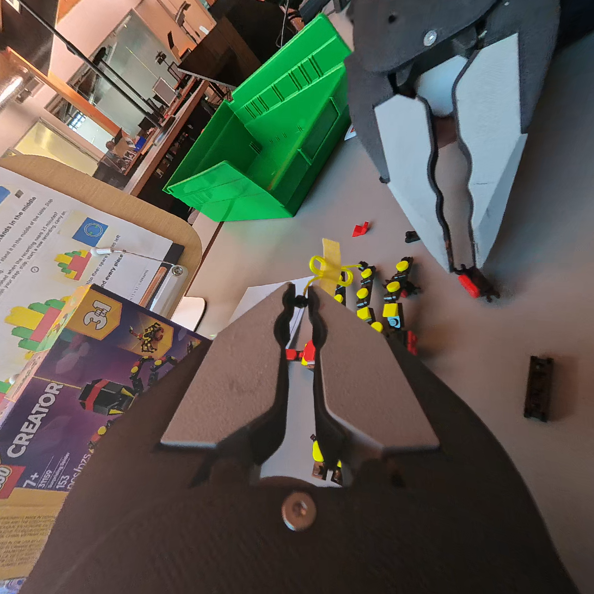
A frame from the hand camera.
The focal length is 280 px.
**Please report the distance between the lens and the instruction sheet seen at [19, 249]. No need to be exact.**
31 centimeters

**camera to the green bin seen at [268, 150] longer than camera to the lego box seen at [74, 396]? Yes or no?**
yes

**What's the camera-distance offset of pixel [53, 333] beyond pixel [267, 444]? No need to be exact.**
16 centimeters

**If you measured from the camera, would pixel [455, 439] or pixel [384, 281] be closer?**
pixel [455, 439]

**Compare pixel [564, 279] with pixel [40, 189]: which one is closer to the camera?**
pixel [564, 279]

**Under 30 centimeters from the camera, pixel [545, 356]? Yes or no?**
yes

